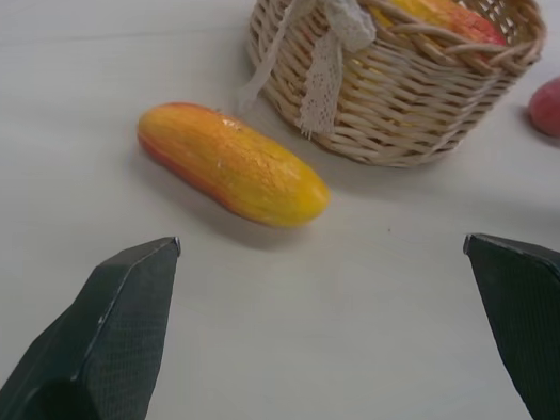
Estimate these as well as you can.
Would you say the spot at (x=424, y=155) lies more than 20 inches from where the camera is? No
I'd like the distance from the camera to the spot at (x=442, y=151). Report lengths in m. 0.32 meters
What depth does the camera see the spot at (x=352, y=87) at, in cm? 26 centimeters
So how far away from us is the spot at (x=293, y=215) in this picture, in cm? 23 centimeters
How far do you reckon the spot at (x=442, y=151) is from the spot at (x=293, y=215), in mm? 153 millimeters
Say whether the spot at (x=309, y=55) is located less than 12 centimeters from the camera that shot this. No
